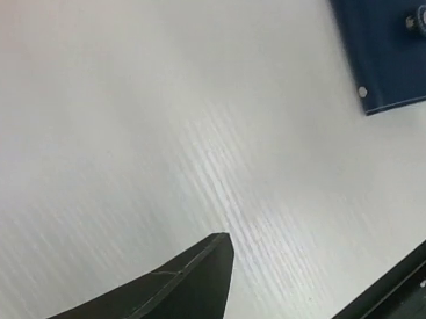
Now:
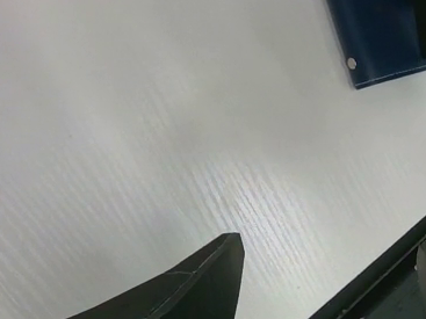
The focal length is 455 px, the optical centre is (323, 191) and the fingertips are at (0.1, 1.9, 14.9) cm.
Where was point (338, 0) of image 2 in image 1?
[351, 35]
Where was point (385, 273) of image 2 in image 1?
[393, 289]
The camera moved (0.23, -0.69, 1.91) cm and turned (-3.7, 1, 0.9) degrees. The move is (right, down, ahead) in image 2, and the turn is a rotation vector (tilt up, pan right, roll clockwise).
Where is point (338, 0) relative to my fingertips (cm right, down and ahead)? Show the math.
In image 1: (351, 35)
Lens distortion: small
With the camera's turn undone = (351, 35) rotated by (3.7, -1, -0.9) degrees = (341, 1)
Shift in x = 341 - 338 = 3 px, too small to triangulate
Estimated depth: about 25.7 cm
Right of the camera = (x - centre x) * depth / focal length = (338 - 323) * 25.7 / 455 = 0.8 cm
Down from the camera = (y - centre y) * depth / focal length = (0 - 191) * 25.7 / 455 = -10.8 cm
From the fingertips = (right, down, depth) - fingertips = (0.8, -10.8, 25.7) - (0.1, 1.9, 14.9) = (0.7, -12.7, 10.8) cm
Would the fingertips close on that exact spot? no
